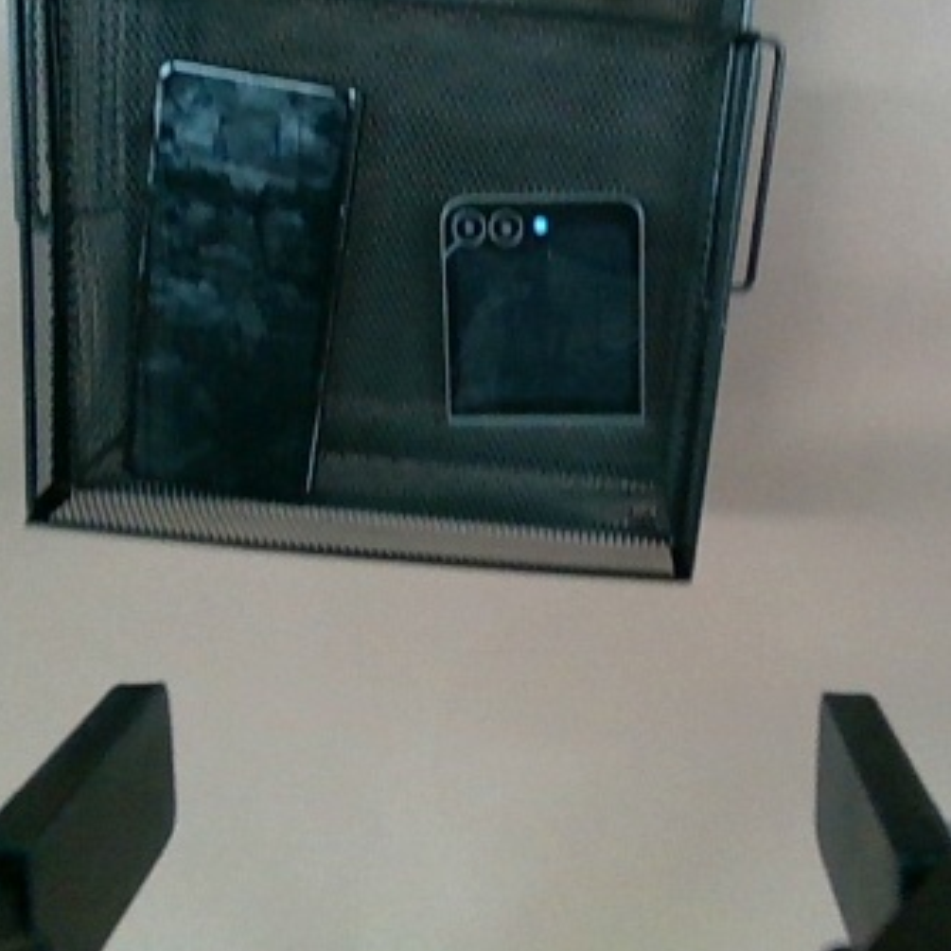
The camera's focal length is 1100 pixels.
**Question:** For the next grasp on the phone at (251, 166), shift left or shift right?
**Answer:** left

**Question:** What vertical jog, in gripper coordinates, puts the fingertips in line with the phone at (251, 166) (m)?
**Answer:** up by 0.087 m

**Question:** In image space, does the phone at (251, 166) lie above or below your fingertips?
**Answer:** above

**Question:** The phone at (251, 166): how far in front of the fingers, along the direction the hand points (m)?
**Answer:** 0.234 m

